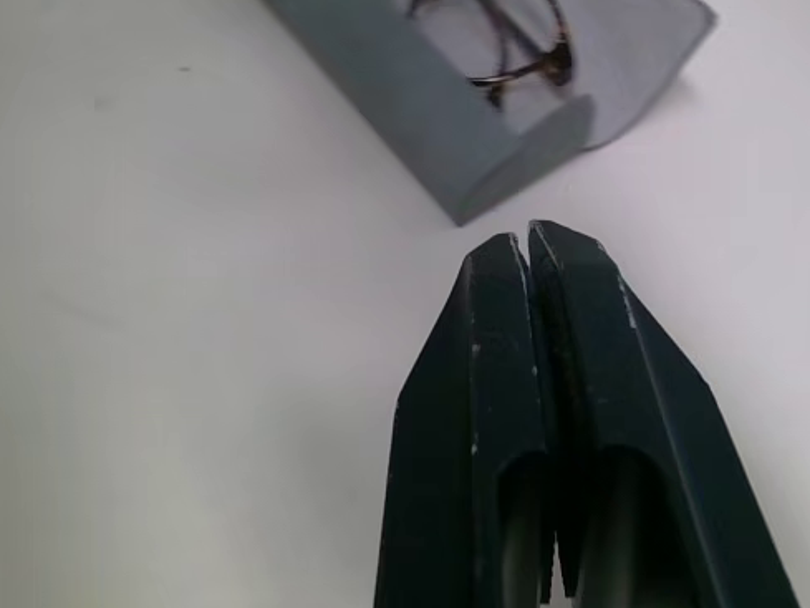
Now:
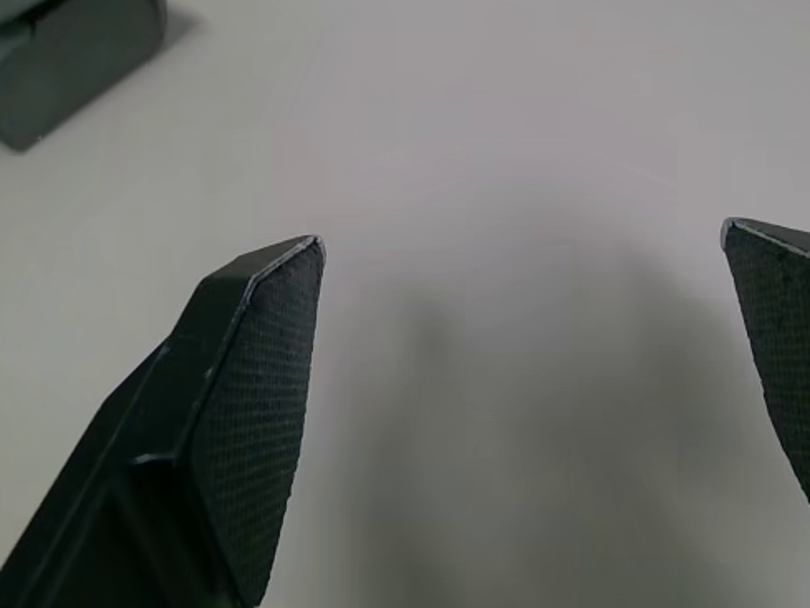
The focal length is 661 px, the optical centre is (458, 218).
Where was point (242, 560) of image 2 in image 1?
on the gripper
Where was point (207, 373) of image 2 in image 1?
on the gripper
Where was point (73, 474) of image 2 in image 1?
on the gripper
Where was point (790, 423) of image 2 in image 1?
on the gripper
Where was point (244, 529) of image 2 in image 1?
on the gripper
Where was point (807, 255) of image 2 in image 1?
on the gripper
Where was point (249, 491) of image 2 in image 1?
on the gripper
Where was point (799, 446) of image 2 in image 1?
on the gripper
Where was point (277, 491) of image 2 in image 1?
on the gripper
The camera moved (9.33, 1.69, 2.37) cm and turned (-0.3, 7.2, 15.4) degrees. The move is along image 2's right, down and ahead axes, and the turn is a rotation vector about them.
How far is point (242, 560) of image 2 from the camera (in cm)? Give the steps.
Same point in image 1: it moves with the camera, so can't triangulate
Estimated depth ≈ 6.6 cm
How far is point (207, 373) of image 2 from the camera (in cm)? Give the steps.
Same point in image 1: it moves with the camera, so can't triangulate
Estimated depth ≈ 6.2 cm
